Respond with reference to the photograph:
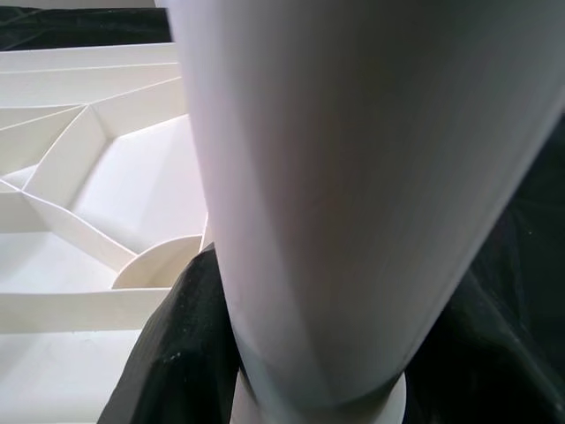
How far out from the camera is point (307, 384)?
59mm

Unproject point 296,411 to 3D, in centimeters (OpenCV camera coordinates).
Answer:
(0.2, 3.6, 6.4)

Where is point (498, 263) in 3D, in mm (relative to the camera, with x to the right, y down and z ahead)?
(191, 49, 315)

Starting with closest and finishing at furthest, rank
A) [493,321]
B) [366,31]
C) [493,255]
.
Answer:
[366,31] < [493,321] < [493,255]

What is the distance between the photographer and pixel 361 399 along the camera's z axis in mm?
62

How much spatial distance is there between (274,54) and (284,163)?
14mm

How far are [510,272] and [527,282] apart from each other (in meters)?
0.014

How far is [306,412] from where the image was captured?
63 millimetres

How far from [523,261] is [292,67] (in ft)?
1.166

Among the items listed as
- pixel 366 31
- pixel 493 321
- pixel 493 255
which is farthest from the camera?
pixel 493 255

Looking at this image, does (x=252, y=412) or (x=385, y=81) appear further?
(x=252, y=412)

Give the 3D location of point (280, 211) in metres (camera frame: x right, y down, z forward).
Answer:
(0.000, 0.001, 0.052)

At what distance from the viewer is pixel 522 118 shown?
4.5 cm

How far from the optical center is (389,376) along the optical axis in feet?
0.202

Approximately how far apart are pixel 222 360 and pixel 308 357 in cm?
1.5

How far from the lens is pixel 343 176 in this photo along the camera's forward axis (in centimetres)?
4.7

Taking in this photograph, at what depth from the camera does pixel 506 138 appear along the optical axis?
1.80 inches

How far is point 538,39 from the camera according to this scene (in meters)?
0.039

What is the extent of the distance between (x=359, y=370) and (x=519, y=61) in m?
0.048

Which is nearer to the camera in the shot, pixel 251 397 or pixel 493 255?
pixel 251 397

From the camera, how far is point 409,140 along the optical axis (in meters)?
0.044
